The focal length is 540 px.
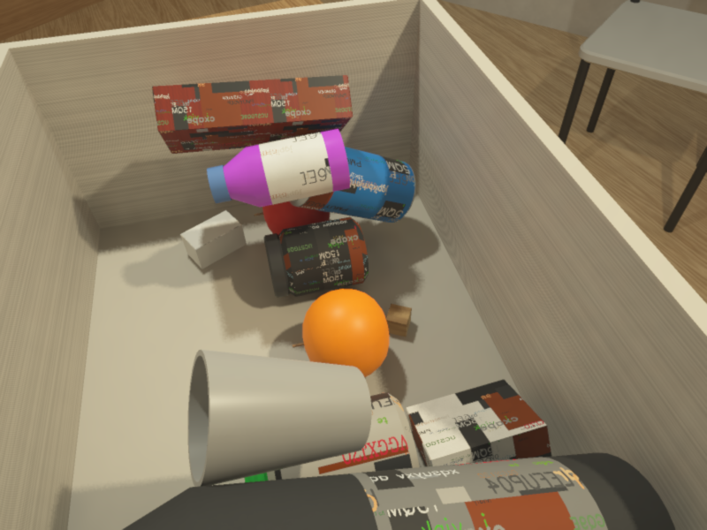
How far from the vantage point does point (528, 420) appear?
379 mm

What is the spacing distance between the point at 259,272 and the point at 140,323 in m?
0.129

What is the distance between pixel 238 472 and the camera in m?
0.258

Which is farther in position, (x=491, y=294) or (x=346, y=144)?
(x=346, y=144)

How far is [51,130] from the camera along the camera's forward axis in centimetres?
52.8

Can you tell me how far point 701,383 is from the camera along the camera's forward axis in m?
0.257

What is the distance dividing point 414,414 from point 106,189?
0.413 m

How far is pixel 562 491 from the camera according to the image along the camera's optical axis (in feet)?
0.879

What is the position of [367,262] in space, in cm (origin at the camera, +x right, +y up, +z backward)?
(1.3, 0.2, -52.1)

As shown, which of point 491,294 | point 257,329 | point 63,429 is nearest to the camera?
point 63,429

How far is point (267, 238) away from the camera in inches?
20.38

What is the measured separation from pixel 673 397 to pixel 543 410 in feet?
0.524

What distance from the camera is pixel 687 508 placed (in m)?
0.283

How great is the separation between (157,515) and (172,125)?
0.296 meters

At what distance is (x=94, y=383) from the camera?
1.597 ft

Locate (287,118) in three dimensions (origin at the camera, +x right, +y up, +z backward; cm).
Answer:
(-5.4, 12.0, -44.3)

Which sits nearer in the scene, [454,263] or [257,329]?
[257,329]
